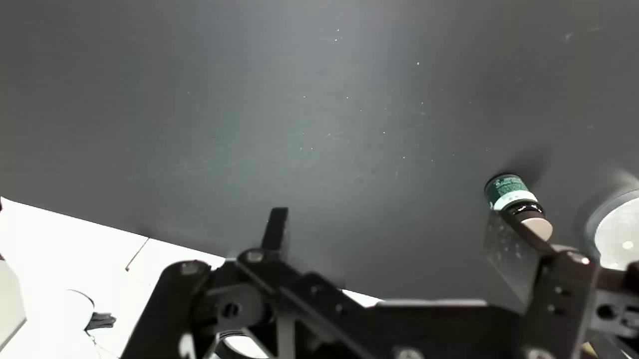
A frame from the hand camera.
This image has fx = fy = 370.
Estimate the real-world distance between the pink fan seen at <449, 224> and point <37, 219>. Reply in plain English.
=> I can't find the pink fan in this picture.
